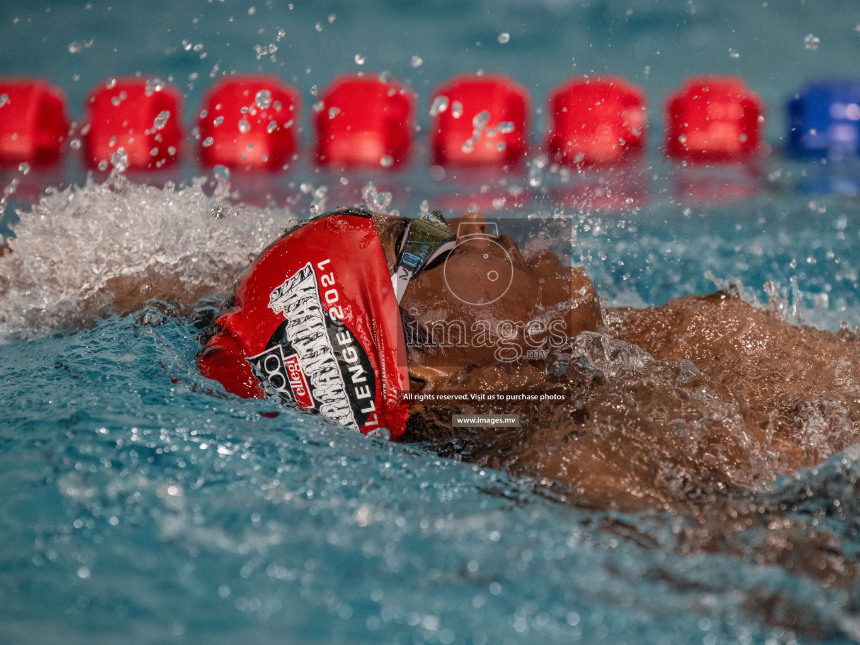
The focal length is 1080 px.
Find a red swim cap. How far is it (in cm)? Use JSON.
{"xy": [317, 327], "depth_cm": 67.2}
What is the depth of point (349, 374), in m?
0.674
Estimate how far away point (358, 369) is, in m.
0.674
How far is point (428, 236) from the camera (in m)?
0.695
